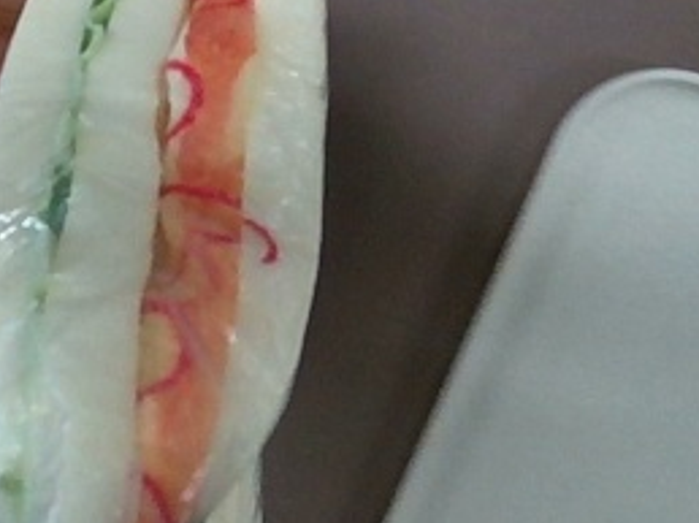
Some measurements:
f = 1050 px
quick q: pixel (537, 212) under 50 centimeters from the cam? yes
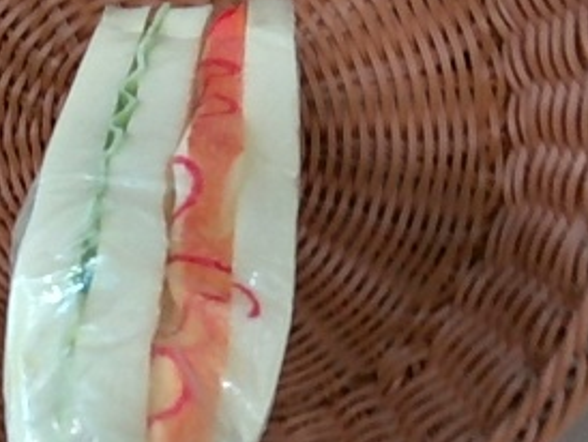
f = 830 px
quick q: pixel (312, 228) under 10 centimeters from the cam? no
